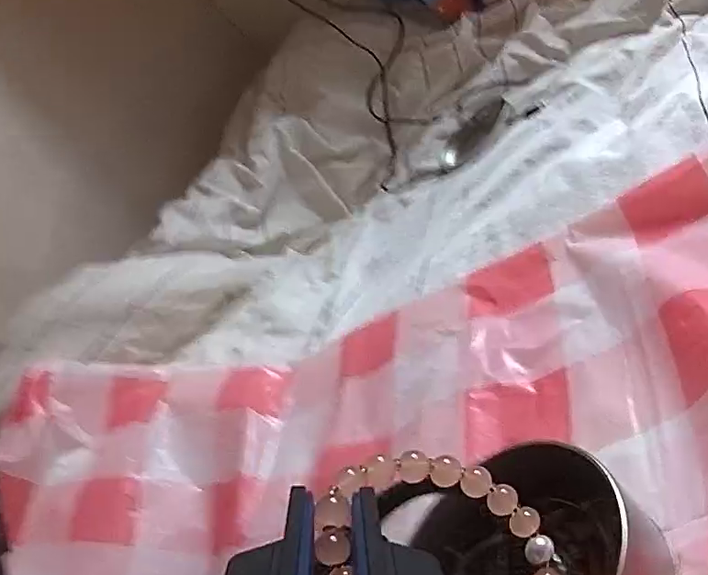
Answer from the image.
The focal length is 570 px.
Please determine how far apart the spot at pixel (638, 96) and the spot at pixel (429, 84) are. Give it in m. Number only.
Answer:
0.376
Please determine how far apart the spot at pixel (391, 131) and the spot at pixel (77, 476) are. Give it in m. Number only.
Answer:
0.579
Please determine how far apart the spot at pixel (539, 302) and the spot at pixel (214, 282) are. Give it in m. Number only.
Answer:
0.376
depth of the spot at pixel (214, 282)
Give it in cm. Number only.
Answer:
58.8
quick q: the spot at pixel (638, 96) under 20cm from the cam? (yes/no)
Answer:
no
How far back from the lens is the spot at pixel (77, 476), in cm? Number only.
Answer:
39.2
